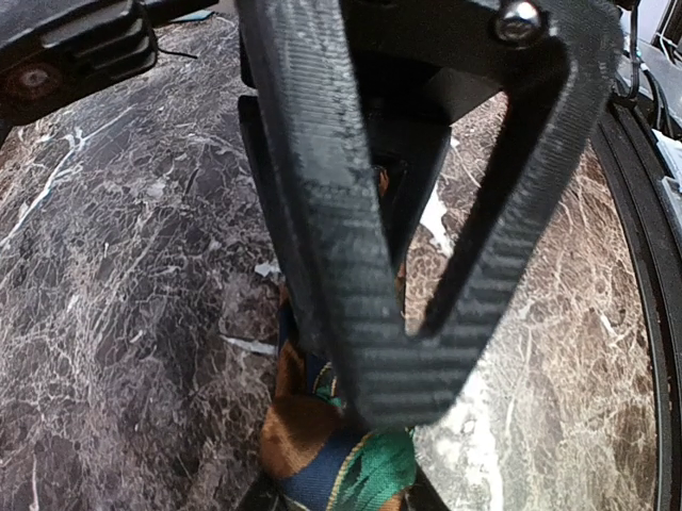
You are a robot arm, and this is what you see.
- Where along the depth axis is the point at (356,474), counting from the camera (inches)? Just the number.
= 2.5
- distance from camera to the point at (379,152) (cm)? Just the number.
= 10.3
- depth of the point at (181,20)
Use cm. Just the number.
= 30.0
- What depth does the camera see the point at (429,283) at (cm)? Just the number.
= 13.8
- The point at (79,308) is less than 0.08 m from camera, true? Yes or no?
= no
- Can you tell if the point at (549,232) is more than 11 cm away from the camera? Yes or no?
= yes
